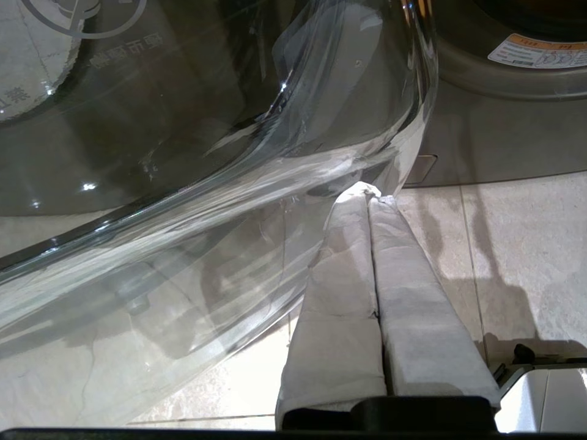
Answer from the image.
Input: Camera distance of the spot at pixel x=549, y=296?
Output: 0.663 m
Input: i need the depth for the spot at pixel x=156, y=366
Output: 0.674 m
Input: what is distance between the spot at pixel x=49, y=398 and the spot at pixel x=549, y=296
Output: 0.867 m
